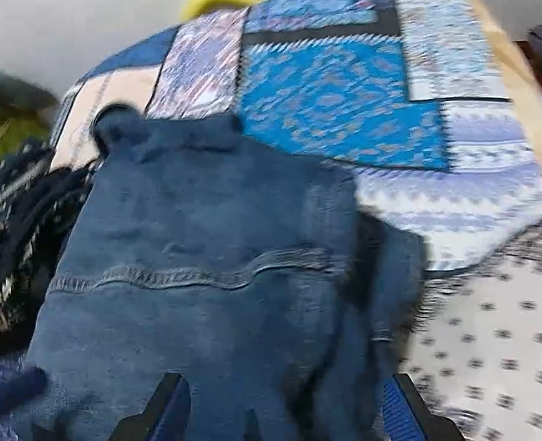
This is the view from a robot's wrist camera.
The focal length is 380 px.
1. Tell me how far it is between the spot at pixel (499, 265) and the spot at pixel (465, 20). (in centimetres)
42.6 centimetres.
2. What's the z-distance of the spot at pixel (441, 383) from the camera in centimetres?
16.6 centimetres.
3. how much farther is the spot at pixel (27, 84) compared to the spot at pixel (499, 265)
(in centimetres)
118.5 centimetres.
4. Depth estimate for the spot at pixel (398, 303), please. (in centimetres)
21.5 centimetres.
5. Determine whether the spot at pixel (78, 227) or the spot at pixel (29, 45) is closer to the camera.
The spot at pixel (78, 227).
